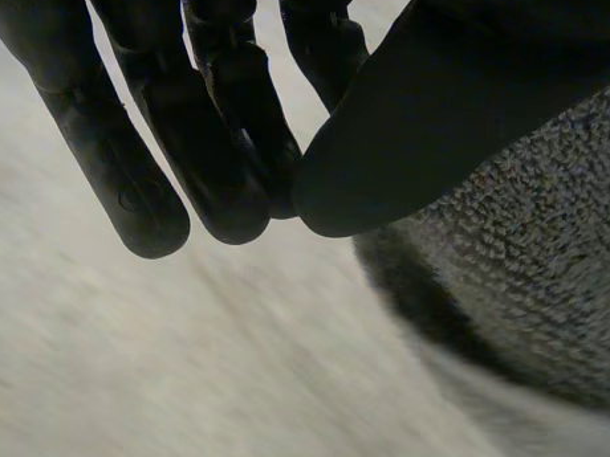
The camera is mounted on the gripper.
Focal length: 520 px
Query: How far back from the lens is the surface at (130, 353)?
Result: about 24.4in
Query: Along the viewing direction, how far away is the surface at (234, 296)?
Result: about 26.0in
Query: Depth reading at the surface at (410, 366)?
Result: about 24.3in
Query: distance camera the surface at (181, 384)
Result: about 23.6in
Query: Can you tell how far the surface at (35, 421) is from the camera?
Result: about 22.6in
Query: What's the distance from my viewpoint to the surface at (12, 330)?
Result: about 24.9in
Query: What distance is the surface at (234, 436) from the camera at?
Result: about 22.4in
